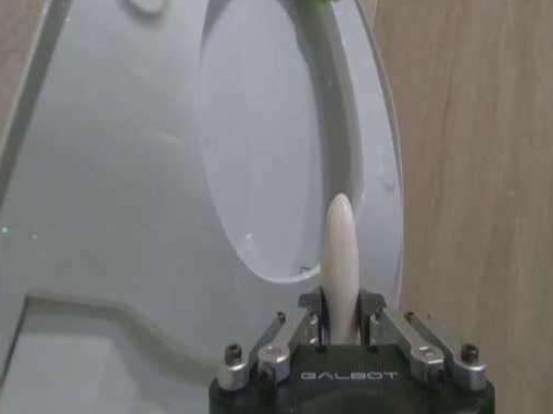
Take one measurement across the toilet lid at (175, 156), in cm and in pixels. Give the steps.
Physical size ≈ 37.8 cm
Edge pixels: (1, 156), (397, 156)
Apparent size = 397 - 1 = 396 px
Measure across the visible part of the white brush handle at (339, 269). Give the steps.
Physical size ≈ 2.0 cm
Edge pixels: (322, 269), (359, 269)
Apparent size = 359 - 322 = 37 px
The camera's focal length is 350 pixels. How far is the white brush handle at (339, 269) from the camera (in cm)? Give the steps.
Distance from the camera = focal length * physical size / apparent size = 350 * 2.0 / 37 = 18.9 cm
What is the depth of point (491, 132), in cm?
71.5
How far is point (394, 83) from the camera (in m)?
0.92
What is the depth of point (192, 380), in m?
0.31
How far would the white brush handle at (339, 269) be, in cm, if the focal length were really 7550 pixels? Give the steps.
Distance from the camera = focal length * physical size / apparent size = 7550 * 2.0 / 37 = 408.1 cm
